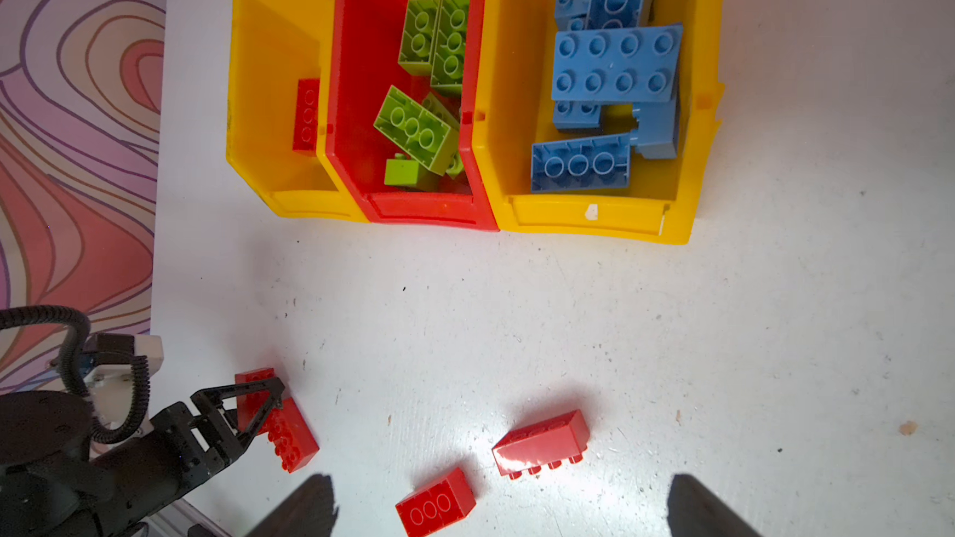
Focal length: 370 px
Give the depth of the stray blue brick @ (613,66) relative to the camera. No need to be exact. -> 19 centimetres
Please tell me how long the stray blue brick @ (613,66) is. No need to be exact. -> 6 centimetres
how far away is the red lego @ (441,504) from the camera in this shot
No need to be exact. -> 30 centimetres
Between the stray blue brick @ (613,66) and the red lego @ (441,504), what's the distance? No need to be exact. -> 31 centimetres
